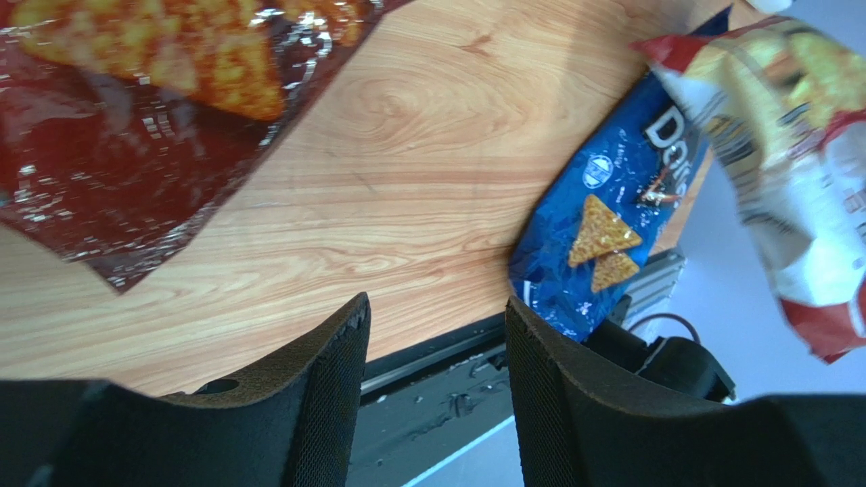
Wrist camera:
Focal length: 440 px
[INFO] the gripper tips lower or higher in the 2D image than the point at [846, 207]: lower
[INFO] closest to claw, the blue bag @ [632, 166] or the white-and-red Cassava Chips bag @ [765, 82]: the white-and-red Cassava Chips bag
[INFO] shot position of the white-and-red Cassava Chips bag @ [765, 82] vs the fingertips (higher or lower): higher
